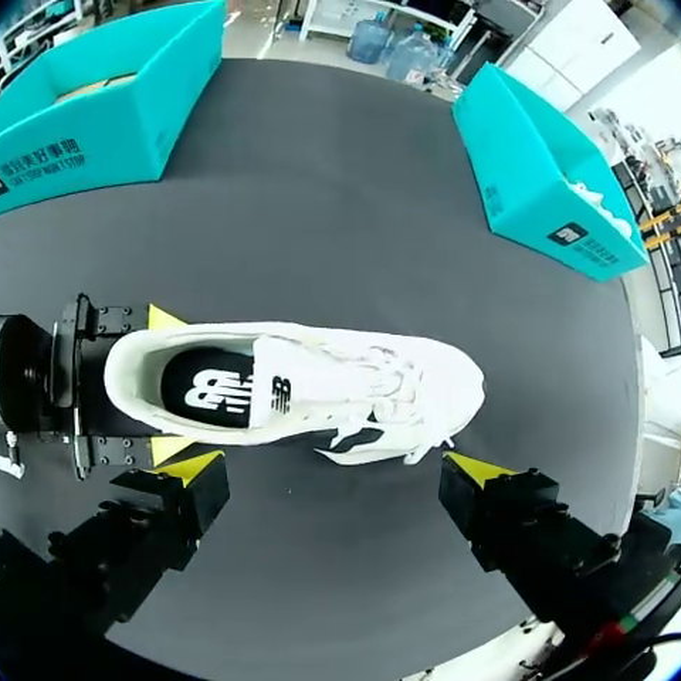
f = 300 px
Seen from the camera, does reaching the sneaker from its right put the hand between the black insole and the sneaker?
no
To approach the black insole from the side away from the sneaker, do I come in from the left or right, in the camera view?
left
